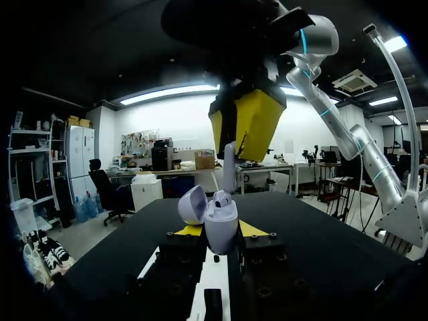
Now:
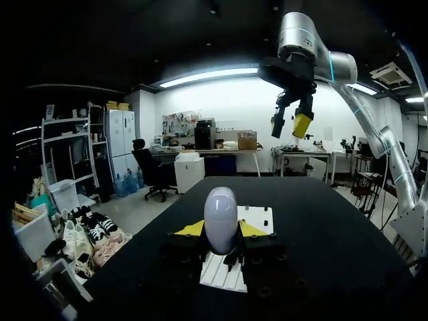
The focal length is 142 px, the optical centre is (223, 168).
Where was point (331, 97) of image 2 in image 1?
[292, 110]
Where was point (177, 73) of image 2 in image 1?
[139, 89]
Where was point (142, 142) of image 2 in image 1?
[98, 162]
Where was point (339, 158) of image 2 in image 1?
[302, 169]
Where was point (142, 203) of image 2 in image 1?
[101, 229]
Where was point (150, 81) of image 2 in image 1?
[112, 97]
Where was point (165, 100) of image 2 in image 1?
[125, 118]
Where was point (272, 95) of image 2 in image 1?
hidden
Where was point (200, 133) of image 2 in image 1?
[157, 153]
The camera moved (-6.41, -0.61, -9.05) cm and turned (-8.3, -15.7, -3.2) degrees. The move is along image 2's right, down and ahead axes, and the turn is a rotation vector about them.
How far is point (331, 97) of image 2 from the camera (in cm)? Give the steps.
In image 1: (292, 110)
Lens distortion: too large to triangulate
Estimated depth ≈ 241.8 cm
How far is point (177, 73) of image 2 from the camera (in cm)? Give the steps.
In image 1: (139, 89)
Lens distortion: too large to triangulate
Estimated depth ≈ 268.4 cm
